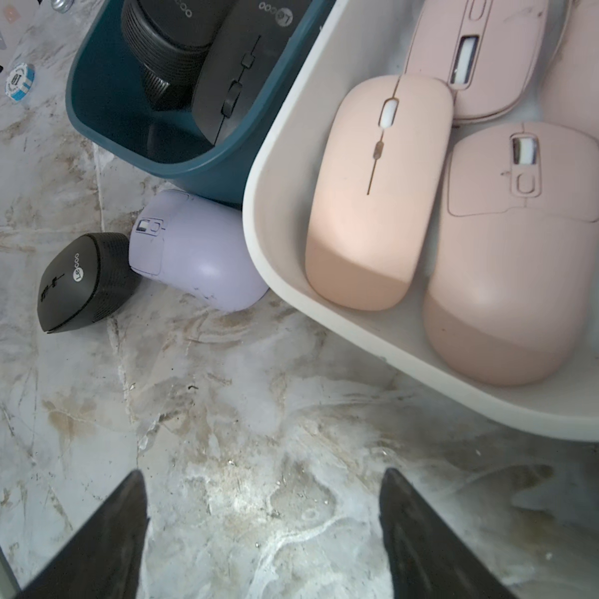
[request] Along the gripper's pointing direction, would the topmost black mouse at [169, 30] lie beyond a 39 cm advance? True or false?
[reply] False.
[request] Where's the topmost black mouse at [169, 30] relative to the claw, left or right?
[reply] Left.
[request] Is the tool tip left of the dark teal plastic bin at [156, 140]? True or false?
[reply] False.
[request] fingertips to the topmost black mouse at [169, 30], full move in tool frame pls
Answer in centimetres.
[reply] Left: 5.5 cm, up: 12.9 cm, forward: 16.8 cm.
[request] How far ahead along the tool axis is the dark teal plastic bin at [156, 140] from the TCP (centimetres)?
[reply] 22.8 cm.
